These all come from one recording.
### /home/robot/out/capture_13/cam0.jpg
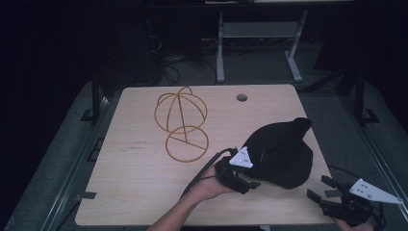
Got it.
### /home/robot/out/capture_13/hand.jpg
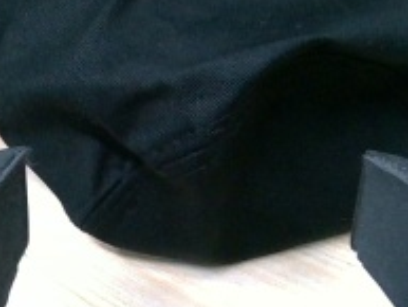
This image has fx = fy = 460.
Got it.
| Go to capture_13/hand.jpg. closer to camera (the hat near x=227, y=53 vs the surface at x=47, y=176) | hat near x=227, y=53 |
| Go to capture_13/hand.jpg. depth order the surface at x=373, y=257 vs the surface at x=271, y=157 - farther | surface at x=271, y=157 |
